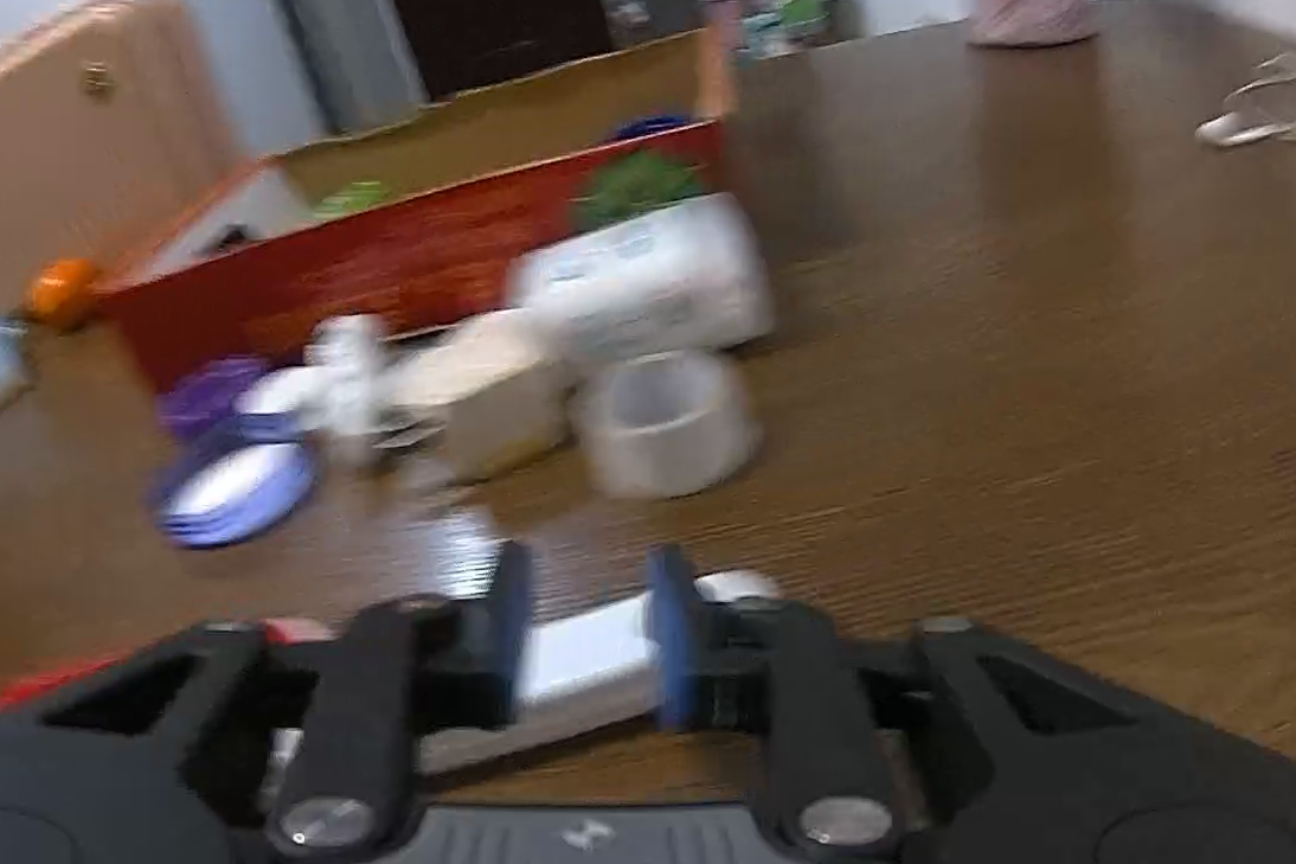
[request] How wide is the tape roll at (663, 428), so I know how far to open the claw? Answer in cm. Format: JSON
[reply] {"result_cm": 5.0}
[request] which is nearer, the tape roll at (663, 428) or the red cardboard box at (500, 209)
Format: JSON
[reply] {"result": "tape roll"}
[request] If you stretched a string from the tape roll at (663, 428) straight to the red cardboard box at (500, 209), how long would it be? Answer in cm. Format: JSON
[reply] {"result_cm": 15.0}
